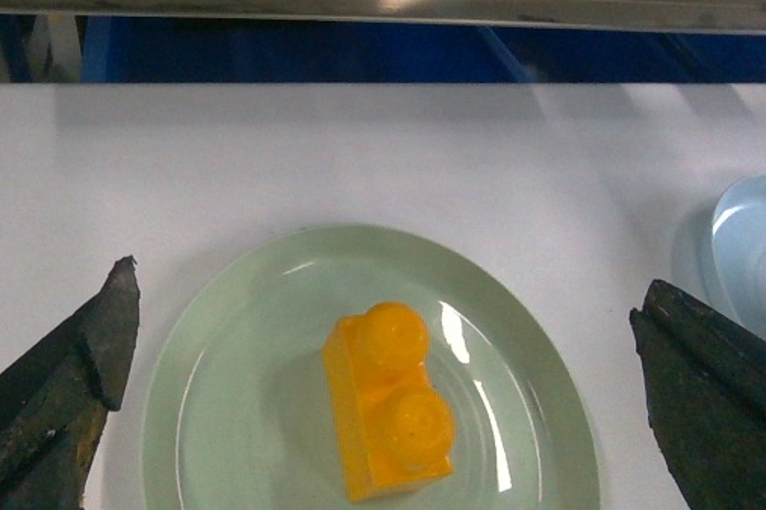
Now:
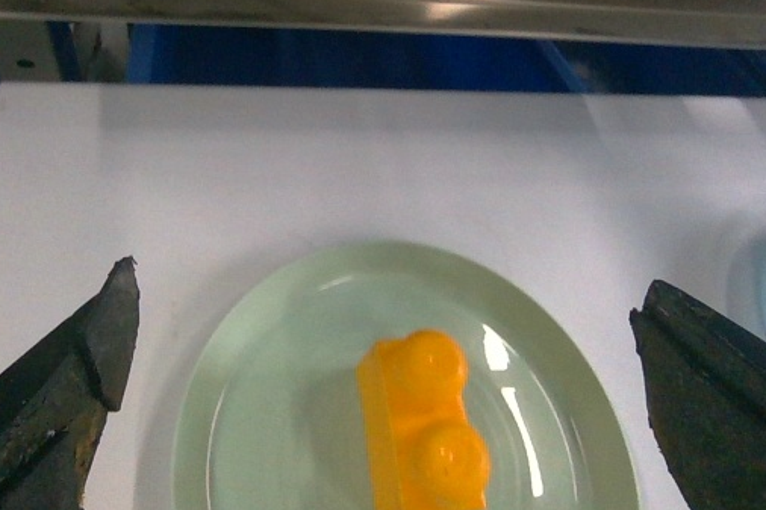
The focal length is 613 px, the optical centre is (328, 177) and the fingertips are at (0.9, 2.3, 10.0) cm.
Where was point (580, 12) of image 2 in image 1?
[523, 1]
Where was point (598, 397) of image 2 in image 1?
[556, 365]
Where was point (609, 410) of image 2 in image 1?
[566, 377]
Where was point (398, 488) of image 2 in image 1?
[367, 458]
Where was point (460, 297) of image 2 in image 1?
[420, 276]
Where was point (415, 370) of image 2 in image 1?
[378, 341]
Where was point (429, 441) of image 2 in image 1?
[395, 408]
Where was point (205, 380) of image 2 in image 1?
[170, 370]
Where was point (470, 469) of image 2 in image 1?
[435, 430]
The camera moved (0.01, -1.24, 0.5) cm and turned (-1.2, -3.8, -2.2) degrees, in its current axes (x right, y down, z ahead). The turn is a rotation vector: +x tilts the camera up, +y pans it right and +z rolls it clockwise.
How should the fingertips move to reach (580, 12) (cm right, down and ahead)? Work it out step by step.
Match in image 1: (523, 1)
Lens distortion: small
With the camera's turn undone = (523, 1) rotated by (1.2, 3.8, 2.2) degrees = (577, -9)
Parallax in y = -9 - 12 = -21 px
Pixels from centre = -9 - 177 = -186 px
Depth = (focal length * move down - pixels from centre * move ahead) / parallax = (613 * (-1.24) - (-186) * 0.5) / (-21) = (-760.12 - (-93)) / (-21) = -667.12 / (-21) = 31.8 cm
Right of the camera = (x - centre x) * depth / focal length = (580 - 328) * 31.8 / 613 = 13.1 cm
Down from the camera = (y - centre y) * depth / focal length = (12 - 177) * 31.8 / 613 = -8.6 cm
Offset = (right, down, depth) - fingertips = (13.1, -8.6, 31.8) - (0.9, 2.3, 10.0) = (12.2, -10.9, 21.8) cm
Between the fingers? no
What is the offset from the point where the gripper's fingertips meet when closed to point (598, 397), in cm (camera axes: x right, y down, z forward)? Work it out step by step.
Match in image 1: (556, 365)
Lens distortion: small
With the camera's turn undone = (556, 365) rotated by (1.2, 3.8, 2.2) degrees = (594, 365)
Parallax in y = 365 - 397 = -32 px
Pixels from centre = 365 - 177 = 188 px
Depth = (focal length * move down - pixels from centre * move ahead) / parallax = (613 * (-1.24) - 188 * 0.5) / (-32) = (-760.12 - 94) / (-32) = -854.12 / (-32) = 26.7 cm
Right of the camera: about 11.9 cm
Down from the camera: about 9.7 cm
Offset = (right, down, depth) - fingertips = (11.9, 9.7, 26.7) - (0.9, 2.3, 10.0) = (11.0, 7.4, 16.7) cm
Between the fingers? no
